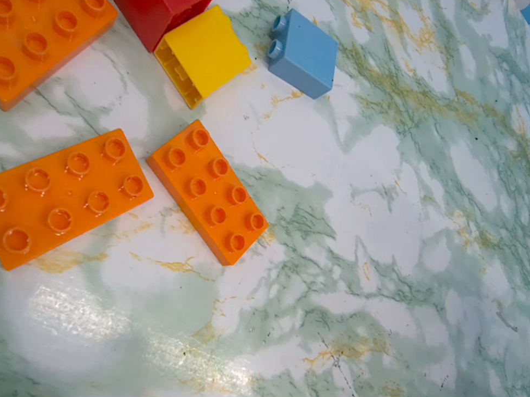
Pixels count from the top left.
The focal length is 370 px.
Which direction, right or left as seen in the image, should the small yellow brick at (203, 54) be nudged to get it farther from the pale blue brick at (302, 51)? Left.
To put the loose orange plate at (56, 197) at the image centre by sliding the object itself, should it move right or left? Right.
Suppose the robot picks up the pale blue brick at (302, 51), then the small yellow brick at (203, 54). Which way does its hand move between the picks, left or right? Left.
